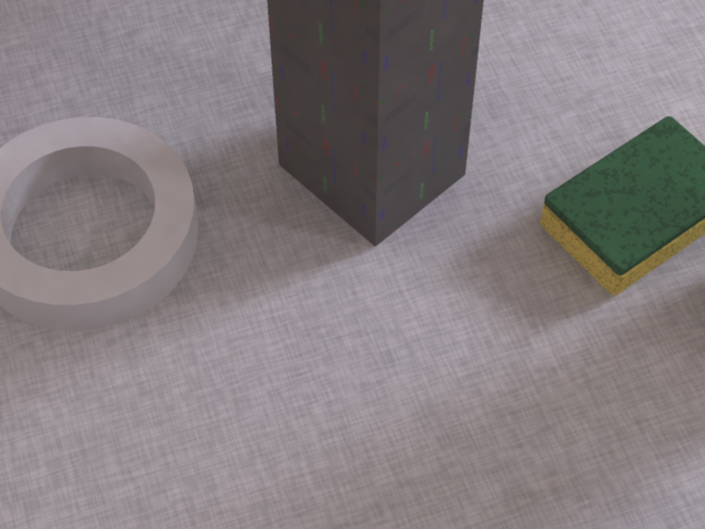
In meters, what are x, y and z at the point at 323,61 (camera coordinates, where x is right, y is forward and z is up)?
(-0.013, 0.652, 0.091)

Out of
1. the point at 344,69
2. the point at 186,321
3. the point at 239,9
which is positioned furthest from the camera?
the point at 239,9

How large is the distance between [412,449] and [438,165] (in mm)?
146

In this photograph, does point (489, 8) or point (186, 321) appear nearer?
point (186, 321)

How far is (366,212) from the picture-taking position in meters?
0.715

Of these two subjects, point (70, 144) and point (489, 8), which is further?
point (489, 8)

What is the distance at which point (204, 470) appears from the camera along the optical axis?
665mm

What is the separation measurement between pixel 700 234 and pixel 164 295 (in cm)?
27.0

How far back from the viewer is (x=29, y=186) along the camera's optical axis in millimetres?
742

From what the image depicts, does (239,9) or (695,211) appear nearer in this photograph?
(695,211)

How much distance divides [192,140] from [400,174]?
13.1 cm

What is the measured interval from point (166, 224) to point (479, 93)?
0.192m

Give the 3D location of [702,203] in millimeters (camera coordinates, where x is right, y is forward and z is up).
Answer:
(173, 717, 30)

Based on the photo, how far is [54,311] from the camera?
691 mm

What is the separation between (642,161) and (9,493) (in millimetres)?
348

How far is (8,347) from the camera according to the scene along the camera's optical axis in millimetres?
700

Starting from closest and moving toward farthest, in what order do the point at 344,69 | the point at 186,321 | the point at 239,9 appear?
1. the point at 344,69
2. the point at 186,321
3. the point at 239,9

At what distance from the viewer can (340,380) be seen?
2.265ft

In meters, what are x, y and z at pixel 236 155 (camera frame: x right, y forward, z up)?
(-0.061, 0.765, 0.057)

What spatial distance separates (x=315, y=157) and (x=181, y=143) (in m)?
0.087

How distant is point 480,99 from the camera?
0.786 m

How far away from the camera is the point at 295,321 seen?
70.9 centimetres

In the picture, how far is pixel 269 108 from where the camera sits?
2.567ft
